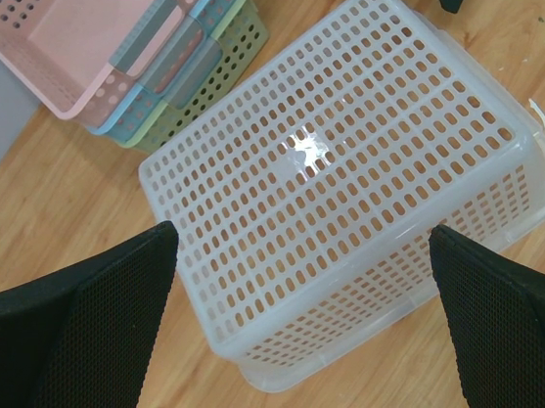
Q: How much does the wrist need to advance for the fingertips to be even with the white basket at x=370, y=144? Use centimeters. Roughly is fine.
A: 14 centimeters
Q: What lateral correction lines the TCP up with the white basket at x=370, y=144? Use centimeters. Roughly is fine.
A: right: 5 centimeters
